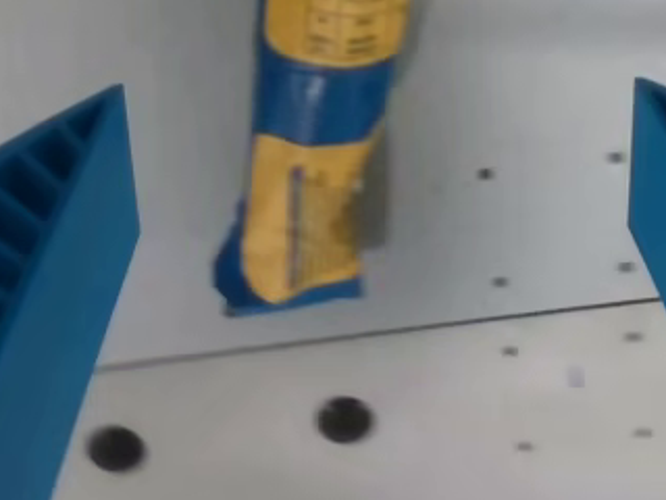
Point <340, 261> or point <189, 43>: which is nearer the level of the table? Point <189, 43>
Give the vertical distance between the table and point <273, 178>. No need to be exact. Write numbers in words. Three centimetres
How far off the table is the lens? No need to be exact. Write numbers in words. Thirty centimetres
